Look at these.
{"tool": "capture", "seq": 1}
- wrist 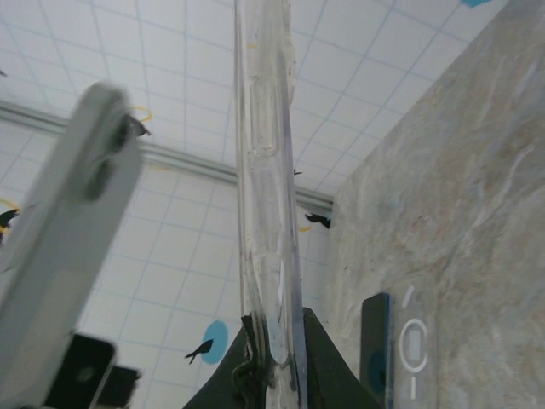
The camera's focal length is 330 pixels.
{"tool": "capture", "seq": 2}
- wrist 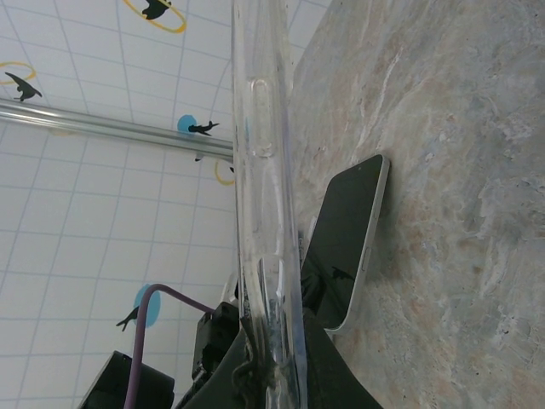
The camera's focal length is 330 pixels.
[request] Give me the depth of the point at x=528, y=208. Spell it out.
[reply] sixteen centimetres
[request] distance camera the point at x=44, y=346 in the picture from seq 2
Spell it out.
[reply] fifty-nine centimetres
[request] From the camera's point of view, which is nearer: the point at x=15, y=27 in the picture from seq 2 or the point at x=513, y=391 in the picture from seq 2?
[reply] the point at x=513, y=391 in the picture from seq 2
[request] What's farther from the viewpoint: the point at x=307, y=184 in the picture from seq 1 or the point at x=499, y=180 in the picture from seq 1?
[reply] the point at x=307, y=184 in the picture from seq 1
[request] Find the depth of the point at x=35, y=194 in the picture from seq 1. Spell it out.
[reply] nine centimetres
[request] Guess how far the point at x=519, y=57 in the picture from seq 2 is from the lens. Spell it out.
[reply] seventeen centimetres
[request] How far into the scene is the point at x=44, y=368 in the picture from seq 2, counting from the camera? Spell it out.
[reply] fifty-seven centimetres
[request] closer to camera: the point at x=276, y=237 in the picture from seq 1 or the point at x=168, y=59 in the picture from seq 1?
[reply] the point at x=276, y=237 in the picture from seq 1
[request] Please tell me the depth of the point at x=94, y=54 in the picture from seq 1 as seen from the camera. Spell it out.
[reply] fifty-seven centimetres
